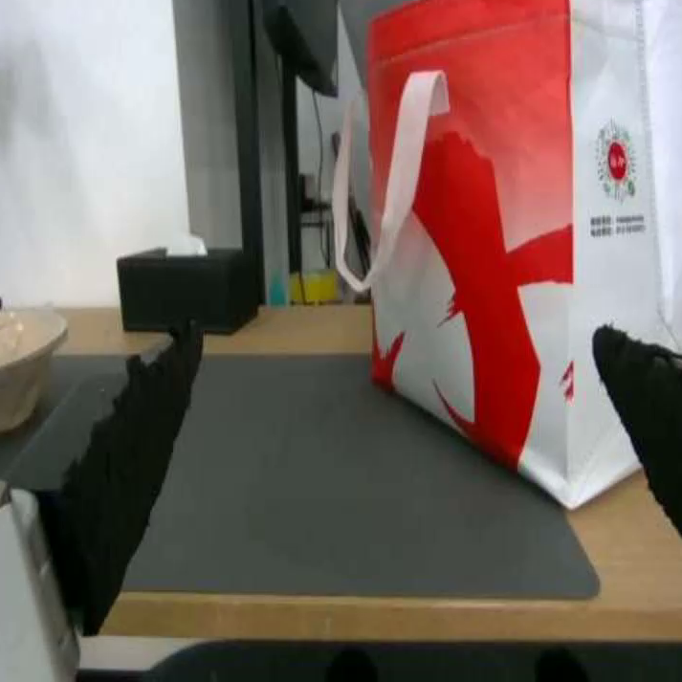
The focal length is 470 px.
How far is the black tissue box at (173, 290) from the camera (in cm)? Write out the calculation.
Physical size ≈ 22.8 cm
Opposite edges: (120, 289), (258, 292)
Apparent size = √((258 - 120)² + (292 - 289)²) = 138 px
Depth = focal length · physical size / apparent size = 470 · 22.8 / 138 = 77.7 cm
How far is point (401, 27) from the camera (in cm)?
35.0
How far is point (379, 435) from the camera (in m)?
0.469
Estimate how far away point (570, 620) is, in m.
0.293
